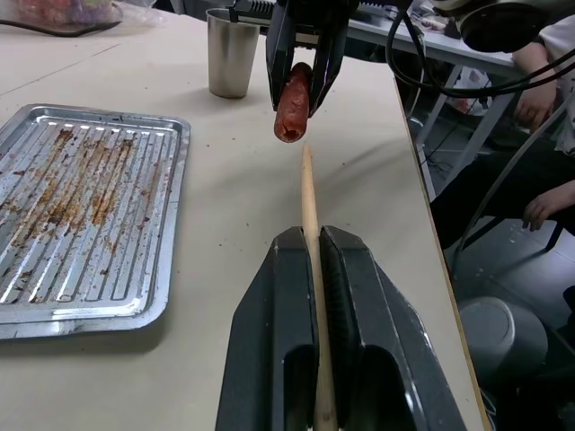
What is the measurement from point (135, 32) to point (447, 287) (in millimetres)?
585

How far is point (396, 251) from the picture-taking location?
0.263 metres

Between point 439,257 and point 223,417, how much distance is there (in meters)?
0.246

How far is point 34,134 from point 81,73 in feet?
0.516

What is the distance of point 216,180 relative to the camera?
28.8cm

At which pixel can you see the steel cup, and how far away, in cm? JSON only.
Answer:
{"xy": [230, 52], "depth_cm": 39.2}

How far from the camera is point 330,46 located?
19.3cm

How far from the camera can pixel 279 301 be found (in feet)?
0.216

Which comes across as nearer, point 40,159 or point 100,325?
point 100,325

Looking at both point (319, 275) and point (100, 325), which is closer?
point (319, 275)

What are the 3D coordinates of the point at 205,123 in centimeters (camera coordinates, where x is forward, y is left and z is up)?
(36.3, 8.2, 9.7)

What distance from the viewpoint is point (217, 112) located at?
1.269 feet

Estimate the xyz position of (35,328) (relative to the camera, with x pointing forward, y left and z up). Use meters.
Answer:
(0.161, 0.114, -0.050)

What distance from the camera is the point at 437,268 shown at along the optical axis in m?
0.256

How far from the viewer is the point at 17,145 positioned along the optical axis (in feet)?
0.896

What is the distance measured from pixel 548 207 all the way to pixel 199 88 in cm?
106.4

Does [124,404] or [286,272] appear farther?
[124,404]

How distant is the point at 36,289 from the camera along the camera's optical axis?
0.599 ft
